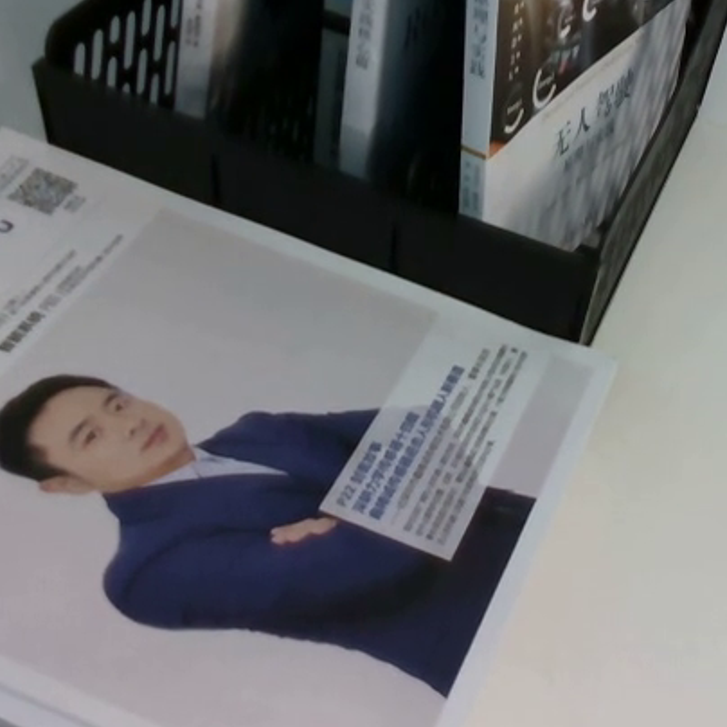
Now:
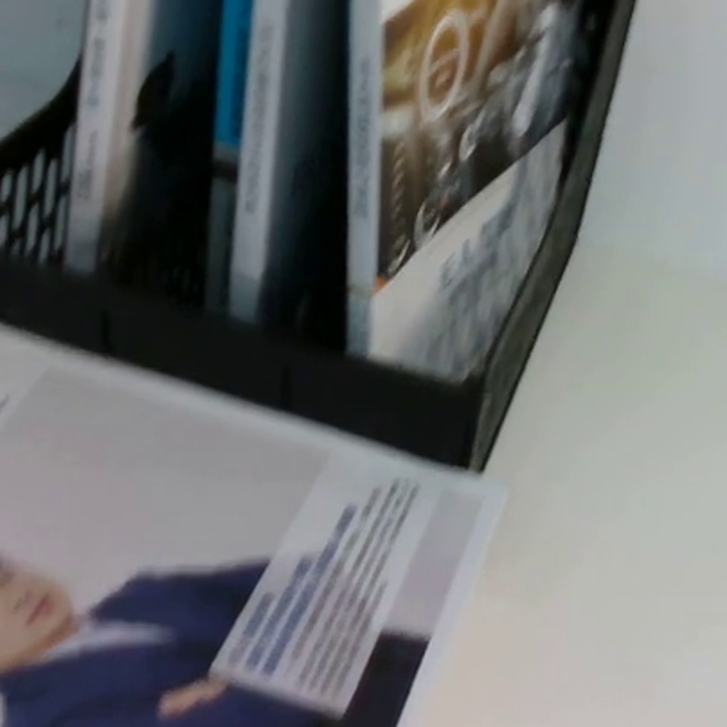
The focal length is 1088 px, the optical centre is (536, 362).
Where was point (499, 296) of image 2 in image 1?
[615, 166]
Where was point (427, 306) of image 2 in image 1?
[539, 171]
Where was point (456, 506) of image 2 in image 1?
[564, 374]
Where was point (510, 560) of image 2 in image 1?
[608, 433]
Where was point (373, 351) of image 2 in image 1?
[485, 214]
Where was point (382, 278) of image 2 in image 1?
[496, 142]
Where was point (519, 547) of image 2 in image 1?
[618, 421]
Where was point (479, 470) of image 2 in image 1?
[588, 340]
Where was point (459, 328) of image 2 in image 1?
[567, 198]
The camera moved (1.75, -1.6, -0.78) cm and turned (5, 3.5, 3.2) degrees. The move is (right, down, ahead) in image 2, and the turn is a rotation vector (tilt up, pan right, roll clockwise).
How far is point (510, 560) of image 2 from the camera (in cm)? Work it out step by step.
In image 1: (608, 433)
Lens distortion: small
With the camera's turn undone = (608, 433) rotated by (-5, -3.5, -3.2) degrees = (548, 527)
Parallax in x = 548 − 510 = 38 px
Pixels from centre = 548 − 536 = 12 px
Depth = (focal length × move right − pixels from centre × move ahead) / parallax = (1088 × 1.75 − 12 × (-0.78)) / 38 = (1904 − (-9.36)) / 38 = 1913.36 / 38 = 50.4 cm
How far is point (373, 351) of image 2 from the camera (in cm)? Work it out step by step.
In image 1: (485, 214)
Lens distortion: small
With the camera's turn undone = (485, 214) rotated by (-5, -3.5, -3.2) degrees = (413, 314)
Parallax in x = 413 − 373 = 40 px
Pixels from centre = 413 − 536 = -123 px
Depth = (focal length × move right − pixels from centre × move ahead) / parallax = (1088 × 1.75 − (-123) × (-0.78)) / 40 = (1904 − 95.94) / 40 = 1808.06 / 40 = 45.2 cm
